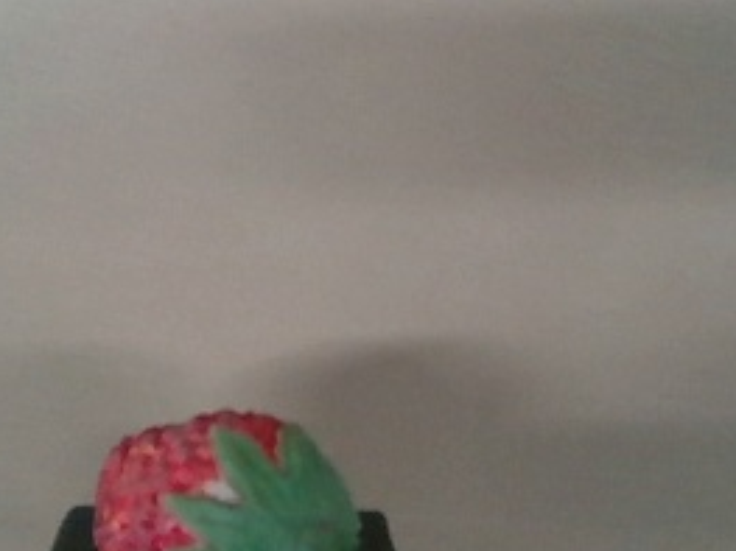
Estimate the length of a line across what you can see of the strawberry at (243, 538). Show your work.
True size ≈ 3.4 cm
Opposite edges: (96, 538), (356, 538)
Size in pixels = 356 - 96 = 260 px
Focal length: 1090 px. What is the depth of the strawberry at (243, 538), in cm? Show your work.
Distance from the camera = focal length * true size / size in pixels = 1090 * 3.4 / 260 = 14.3 cm
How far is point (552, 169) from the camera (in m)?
0.180
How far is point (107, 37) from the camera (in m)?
0.181
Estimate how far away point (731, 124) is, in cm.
17.6
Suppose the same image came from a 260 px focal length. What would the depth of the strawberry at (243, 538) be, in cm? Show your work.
Distance from the camera = focal length * true size / size in pixels = 260 * 3.4 / 260 = 3.4 cm
